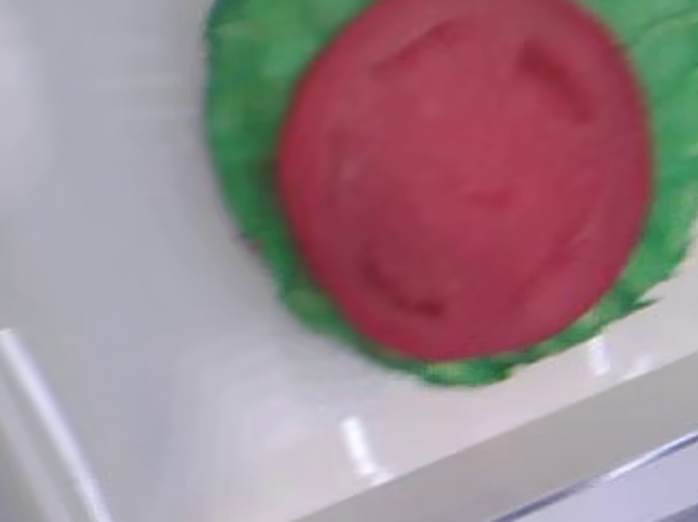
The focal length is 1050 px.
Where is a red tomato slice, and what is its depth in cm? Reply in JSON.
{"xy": [467, 157], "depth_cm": 21.5}
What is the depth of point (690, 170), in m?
0.239
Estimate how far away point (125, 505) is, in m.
0.252
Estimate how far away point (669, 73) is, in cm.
23.1
